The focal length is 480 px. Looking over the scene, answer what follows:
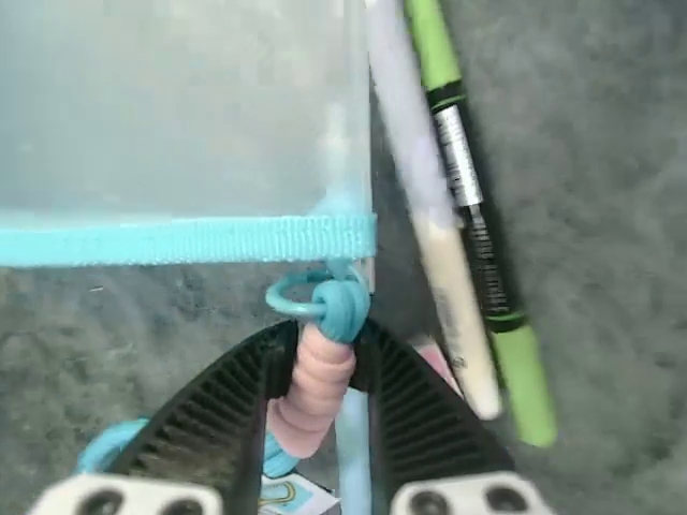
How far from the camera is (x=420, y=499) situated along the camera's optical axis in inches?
3.00

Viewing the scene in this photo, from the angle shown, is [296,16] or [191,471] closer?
[191,471]

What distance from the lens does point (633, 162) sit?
14.9cm

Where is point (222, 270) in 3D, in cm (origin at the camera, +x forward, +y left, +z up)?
(15.3, 4.1, -0.4)

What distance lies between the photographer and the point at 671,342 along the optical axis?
15.8 centimetres

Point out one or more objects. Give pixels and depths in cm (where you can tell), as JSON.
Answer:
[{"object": "blue ring", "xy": [293, 307]}, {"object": "pale pen", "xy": [423, 216], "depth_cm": 14.8}, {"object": "green marker", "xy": [472, 216], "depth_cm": 14.5}]

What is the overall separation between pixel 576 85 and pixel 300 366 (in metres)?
0.12

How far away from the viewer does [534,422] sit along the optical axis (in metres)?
0.15

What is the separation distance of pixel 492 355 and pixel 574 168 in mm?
63

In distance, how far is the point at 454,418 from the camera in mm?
95

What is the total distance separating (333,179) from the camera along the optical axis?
0.15 meters

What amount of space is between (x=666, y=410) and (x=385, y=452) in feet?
0.41

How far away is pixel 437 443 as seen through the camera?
0.09 meters

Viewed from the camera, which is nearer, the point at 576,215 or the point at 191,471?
the point at 191,471

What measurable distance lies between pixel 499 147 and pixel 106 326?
13.6cm

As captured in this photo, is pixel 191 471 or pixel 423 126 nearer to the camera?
pixel 191 471

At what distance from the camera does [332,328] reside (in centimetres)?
12.3

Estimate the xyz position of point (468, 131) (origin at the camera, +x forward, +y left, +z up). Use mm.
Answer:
(145, -34, 38)
